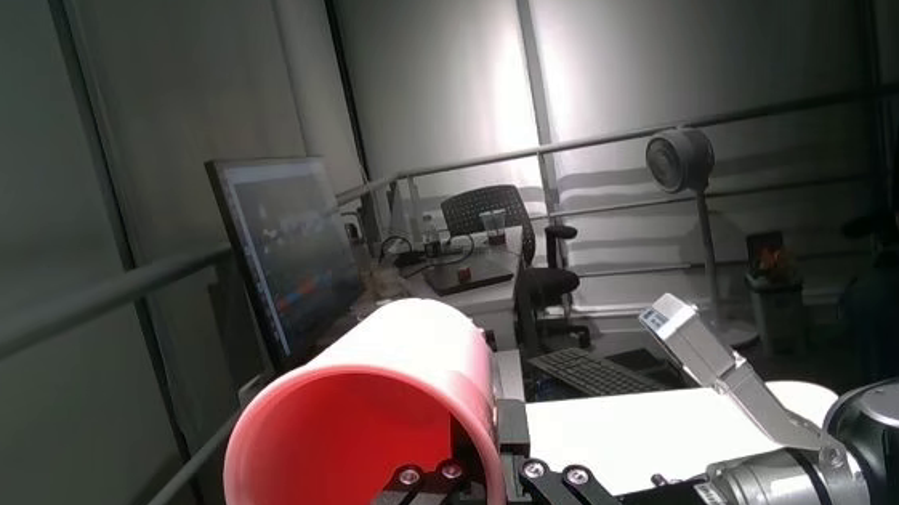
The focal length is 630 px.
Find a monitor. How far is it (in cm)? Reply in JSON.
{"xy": [284, 258], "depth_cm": 117.1}
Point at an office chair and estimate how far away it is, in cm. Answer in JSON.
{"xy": [547, 286], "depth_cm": 297.0}
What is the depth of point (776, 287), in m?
2.524
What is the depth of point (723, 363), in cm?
33.3
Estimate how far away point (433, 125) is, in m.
3.321
